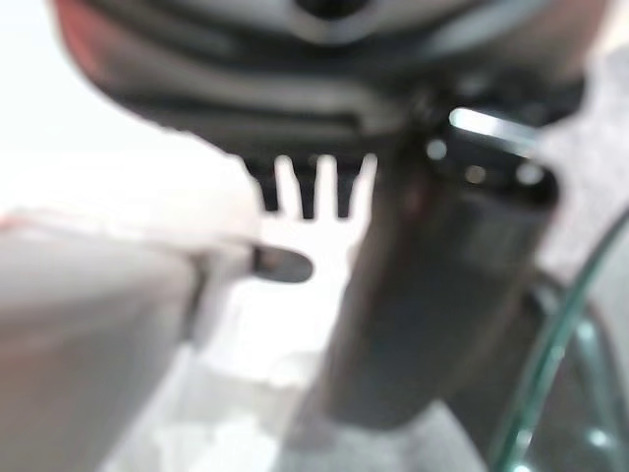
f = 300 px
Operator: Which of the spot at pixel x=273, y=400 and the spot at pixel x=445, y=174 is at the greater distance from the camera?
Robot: The spot at pixel x=273, y=400 sits farther back.
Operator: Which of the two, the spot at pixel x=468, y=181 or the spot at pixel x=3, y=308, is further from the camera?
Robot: It would be the spot at pixel x=3, y=308.
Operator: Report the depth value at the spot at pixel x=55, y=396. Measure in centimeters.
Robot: Close to 7.4 centimetres.
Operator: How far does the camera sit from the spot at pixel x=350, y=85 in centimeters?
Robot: About 4.5 centimetres from the camera.
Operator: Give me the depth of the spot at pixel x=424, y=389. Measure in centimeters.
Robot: 7.1 centimetres, roughly.
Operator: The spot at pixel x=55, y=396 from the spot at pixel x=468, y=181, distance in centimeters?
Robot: ~10.6 centimetres
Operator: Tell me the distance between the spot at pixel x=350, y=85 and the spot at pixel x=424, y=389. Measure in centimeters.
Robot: Estimated: 6.7 centimetres.
